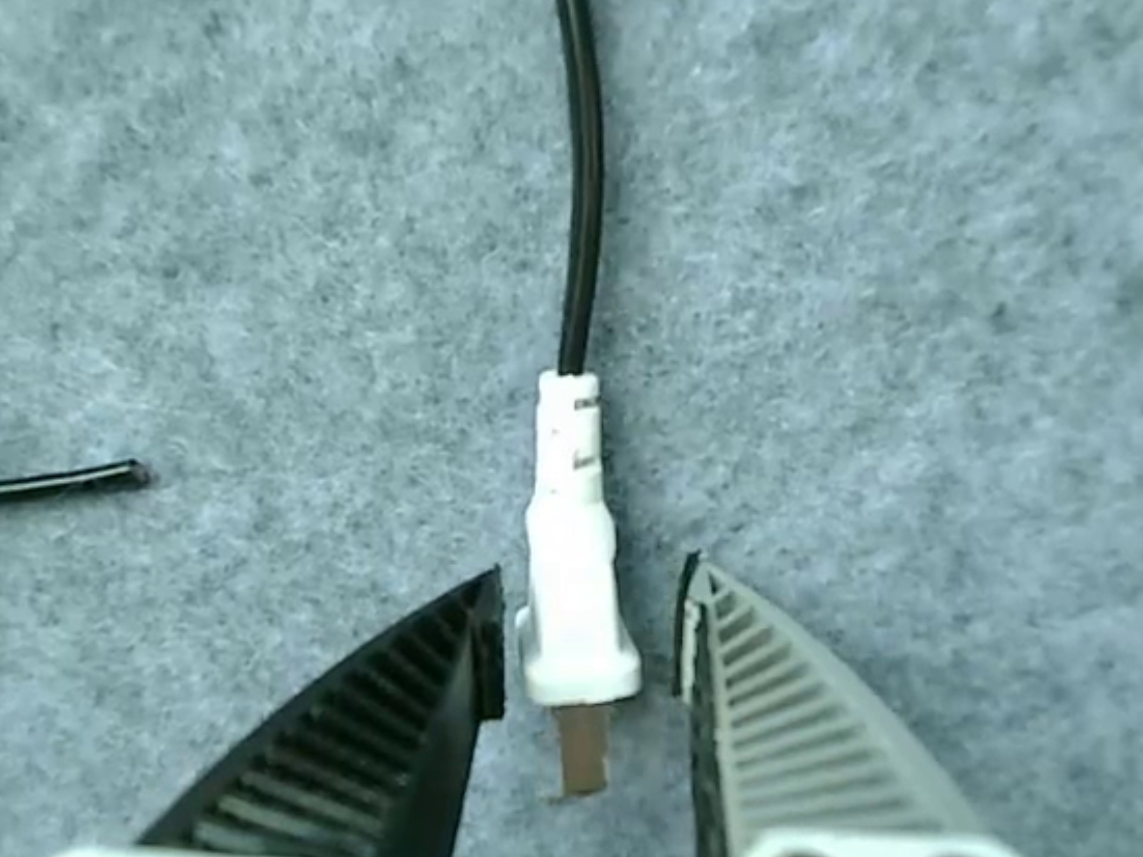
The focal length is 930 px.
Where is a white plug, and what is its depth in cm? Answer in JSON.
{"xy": [581, 656], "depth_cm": 11.8}
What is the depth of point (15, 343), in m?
0.134
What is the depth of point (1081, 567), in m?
0.122
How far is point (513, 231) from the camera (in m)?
0.118
